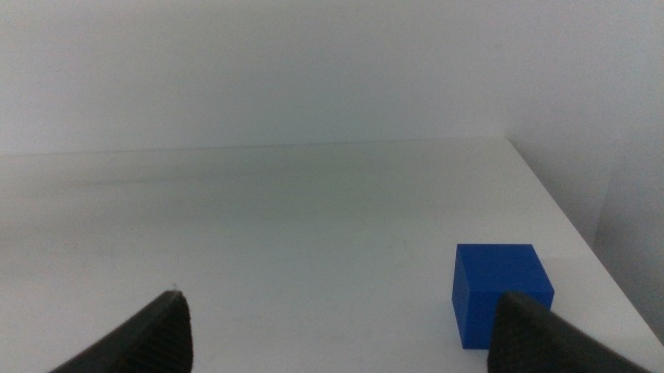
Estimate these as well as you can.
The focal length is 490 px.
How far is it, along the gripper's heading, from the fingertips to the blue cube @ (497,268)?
19.1 centimetres in the pointing direction.
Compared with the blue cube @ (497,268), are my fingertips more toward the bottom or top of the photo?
The fingertips are nearer the bottom of the photo than the blue cube @ (497,268).
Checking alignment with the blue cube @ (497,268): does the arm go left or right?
Looks like right.
